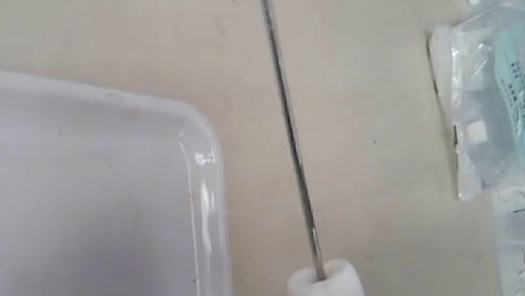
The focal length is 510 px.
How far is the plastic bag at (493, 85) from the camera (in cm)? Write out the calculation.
Actual size ≈ 22.0 cm
Edges: (485, 11), (504, 185)
Apparent size = √((504 - 485)² + (185 - 11)²) = 175 px
Depth = focal length · actual size / apparent size = 510 · 22.0 / 175 = 64.1 cm
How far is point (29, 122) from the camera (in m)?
0.205
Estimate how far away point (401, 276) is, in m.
0.475
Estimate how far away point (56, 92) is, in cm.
20.9
